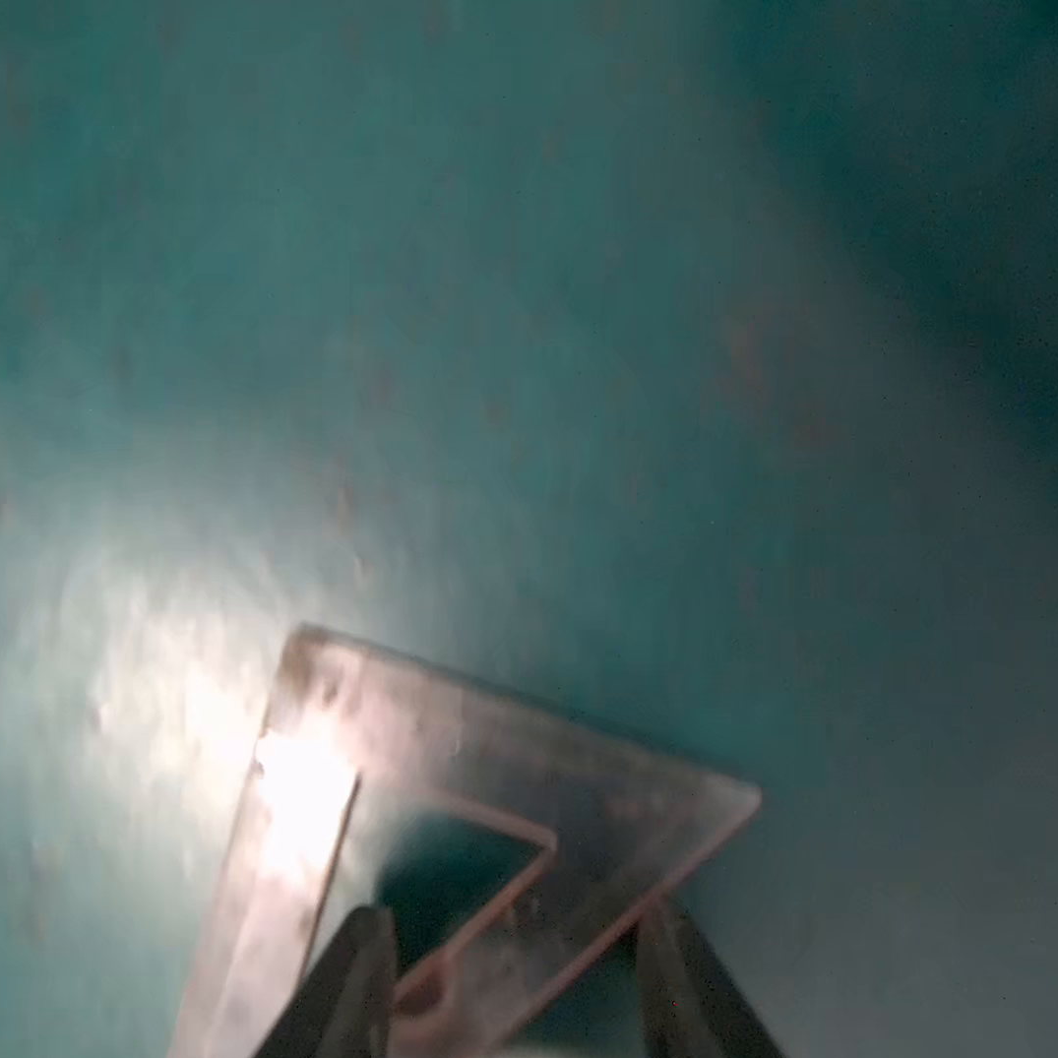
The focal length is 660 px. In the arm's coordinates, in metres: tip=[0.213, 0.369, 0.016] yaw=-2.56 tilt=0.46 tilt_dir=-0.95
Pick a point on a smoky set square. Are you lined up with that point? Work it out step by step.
Smoky set square: pixel (505, 758)
Going straight down, the gripper lands at: (498, 932)
Error right in the picture ≈ 0.000 m
Error up in the picture ≈ 0.026 m
Picture right, in the arm's axes = (cos(yaw), sin(yaw)) = (cos(-2.56), sin(-2.56)) = (-0.836, -0.549)
Picture up, in the arm's axes = (-sin(yaw), cos(yaw)) = (0.549, -0.836)
Move = error right × picture right + error up × picture up = 0.000 × (-0.836, -0.549) + 0.026 × (0.549, -0.836) = (0.014, -0.022) m
Goal = tip + move = (0.213, 0.369) + (0.014, -0.022) = (0.227, 0.347) m
Distance to move = √(0.014² + (-0.022)²) = 0.026 m
Lined up (within 0.02 m)? 0.026 ≥ 0.02, so no
